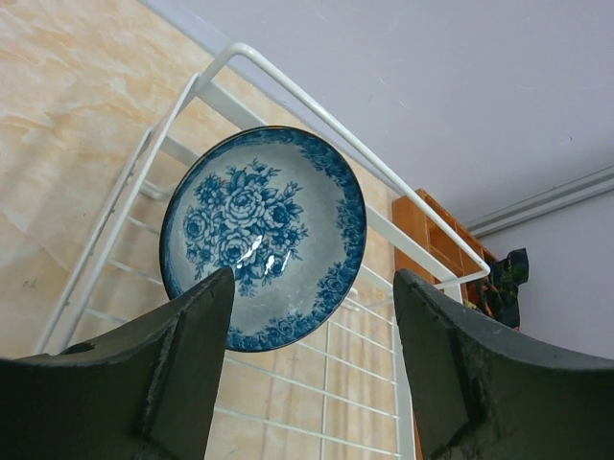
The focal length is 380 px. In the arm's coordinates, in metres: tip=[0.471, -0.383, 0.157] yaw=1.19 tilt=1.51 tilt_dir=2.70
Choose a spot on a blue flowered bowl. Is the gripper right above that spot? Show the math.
Blue flowered bowl: pixel (270, 205)
Going straight down, the gripper lands at: (158, 350)
Error right in the image ≈ 0.013 m
Error up in the image ≈ 0.074 m
Image right, in the arm's axes = (cos(yaw), sin(yaw)) = (cos(1.19), sin(1.19)) = (0.372, 0.928)
Image up, in the arm's axes = (-sin(yaw), cos(yaw)) = (-0.928, 0.372)
Move = error right × image right + error up × image up = 0.013 × (0.372, 0.928) + 0.074 × (-0.928, 0.372) = (-0.064, 0.040) m
Goal = tip + move = (0.471, -0.383) + (-0.064, 0.040) = (0.407, -0.343) m
Length of the move = √((-0.064)² + 0.040²) = 0.075 m
Lined up (within 0.02 m)? 0.075 ≥ 0.02, so no
